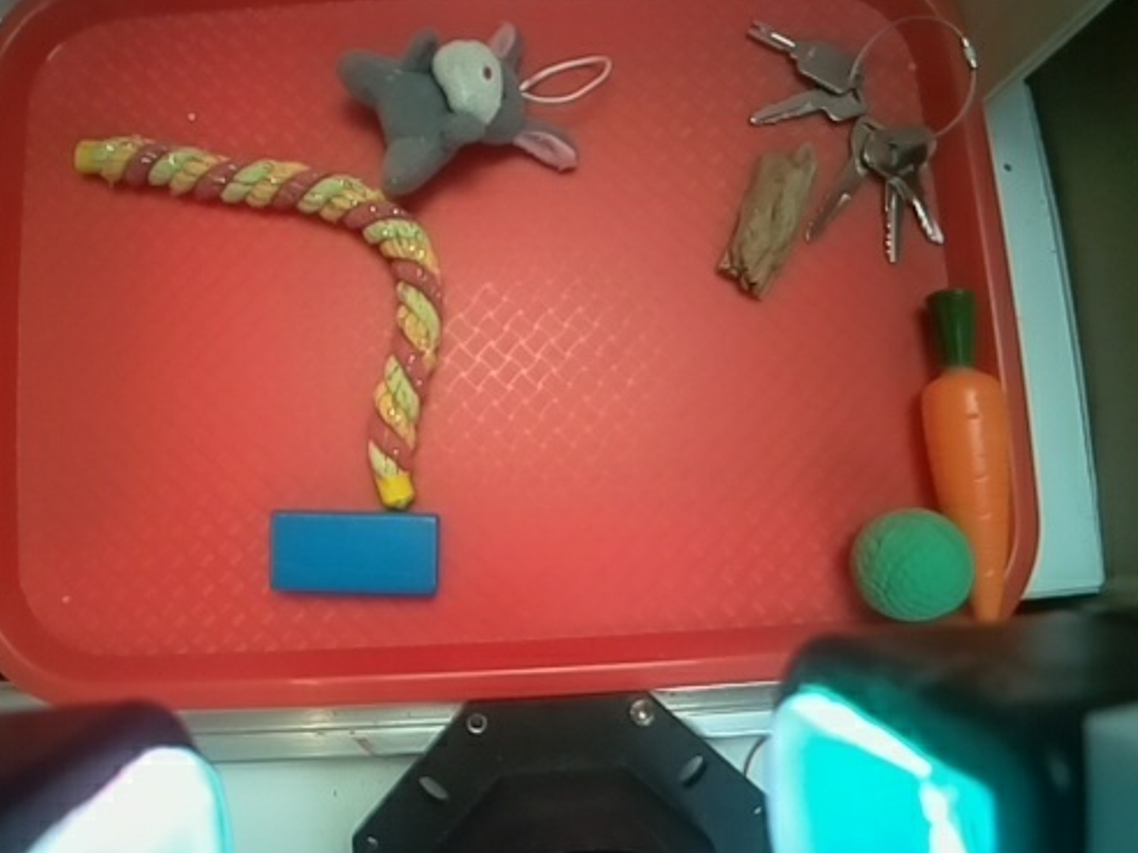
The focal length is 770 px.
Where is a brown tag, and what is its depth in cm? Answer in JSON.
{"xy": [770, 221], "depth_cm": 28.9}
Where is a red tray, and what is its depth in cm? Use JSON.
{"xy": [10, 376], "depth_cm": 29.7}
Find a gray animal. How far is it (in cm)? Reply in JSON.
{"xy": [443, 107], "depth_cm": 28.6}
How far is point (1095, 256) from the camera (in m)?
0.290
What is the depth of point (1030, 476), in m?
0.279
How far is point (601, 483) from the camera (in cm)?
29.3
